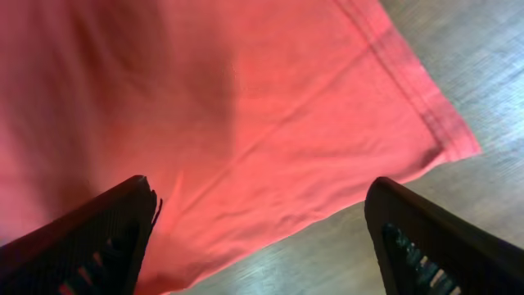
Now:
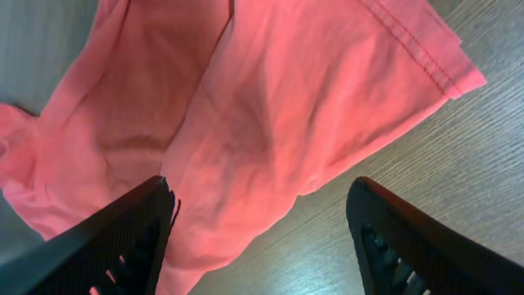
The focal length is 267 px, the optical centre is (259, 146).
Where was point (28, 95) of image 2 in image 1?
out of view
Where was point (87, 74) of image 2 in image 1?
out of view
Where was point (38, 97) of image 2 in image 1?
out of view
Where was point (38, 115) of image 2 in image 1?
out of view
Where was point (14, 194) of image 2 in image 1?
out of view
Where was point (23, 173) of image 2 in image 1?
out of view
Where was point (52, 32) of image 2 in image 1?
out of view
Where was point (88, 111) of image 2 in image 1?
out of view
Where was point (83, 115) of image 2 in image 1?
out of view
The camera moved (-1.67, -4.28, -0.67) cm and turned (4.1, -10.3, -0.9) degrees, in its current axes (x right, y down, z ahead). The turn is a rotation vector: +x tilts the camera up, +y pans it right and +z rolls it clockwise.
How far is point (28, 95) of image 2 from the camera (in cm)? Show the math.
Match in image 1: out of view, so can't triangulate
Estimated depth ≈ 39.2 cm
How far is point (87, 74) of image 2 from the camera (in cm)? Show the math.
Match in image 1: out of view, so can't triangulate
Estimated depth ≈ 31.5 cm
